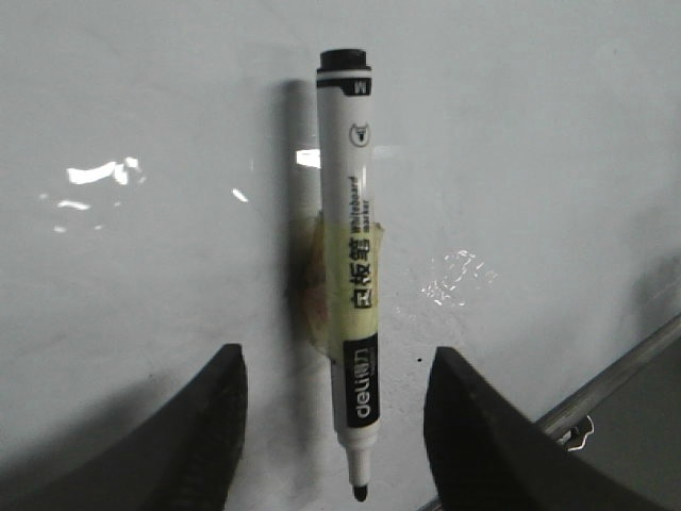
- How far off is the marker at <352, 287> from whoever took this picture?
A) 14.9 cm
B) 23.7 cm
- A)
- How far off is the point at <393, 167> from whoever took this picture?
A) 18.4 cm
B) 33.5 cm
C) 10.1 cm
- A)
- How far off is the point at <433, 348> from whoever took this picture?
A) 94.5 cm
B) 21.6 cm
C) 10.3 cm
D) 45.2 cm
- B)
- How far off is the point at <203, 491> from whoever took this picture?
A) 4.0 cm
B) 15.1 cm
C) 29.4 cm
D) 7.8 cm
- D)
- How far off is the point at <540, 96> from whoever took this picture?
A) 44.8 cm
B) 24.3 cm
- B)
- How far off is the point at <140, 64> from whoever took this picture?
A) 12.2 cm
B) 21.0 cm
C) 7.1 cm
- A)
